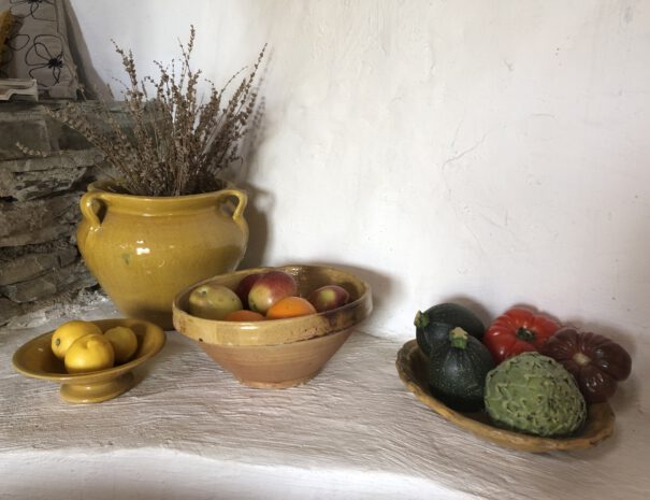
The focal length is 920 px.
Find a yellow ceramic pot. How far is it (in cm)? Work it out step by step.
Position in the image: (158, 244)
Endpoints: (83, 257), (246, 231)
Span in the image = sqrt((246 - 83)^2 + (257 - 231)^2) = 165 px
Physical span: about 25.6 cm
Depth = focal length * physical span / span in the image = 920 * 25.6 / 165 = 142.7 cm
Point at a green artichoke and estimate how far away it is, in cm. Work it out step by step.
Position in the image: (534, 396)
Endpoints: (486, 379), (586, 414)
Span in the image = sqrt((586 - 486)^2 + (414 - 379)^2) = 106 px
Physical span: about 12.9 cm
Depth = focal length * physical span / span in the image = 920 * 12.9 / 106 = 112.0 cm
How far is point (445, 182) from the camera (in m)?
1.37
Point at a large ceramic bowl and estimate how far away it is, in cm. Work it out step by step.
Position in the image: (276, 337)
Endpoints: (177, 330), (369, 313)
Span in the image = sqrt((369 - 177)^2 + (330 - 313)^2) = 193 px
Physical span: about 25.8 cm
Depth = focal length * physical span / span in the image = 920 * 25.8 / 193 = 123.0 cm
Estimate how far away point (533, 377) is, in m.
1.12
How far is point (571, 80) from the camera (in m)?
1.23
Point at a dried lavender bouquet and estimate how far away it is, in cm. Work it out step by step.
Position in the image: (171, 129)
Endpoints: (87, 140), (257, 112)
Span in the image = sqrt((257 - 87)^2 + (140 - 112)^2) = 172 px
Physical span: about 27.3 cm
Depth = focal length * physical span / span in the image = 920 * 27.3 / 172 = 146.0 cm
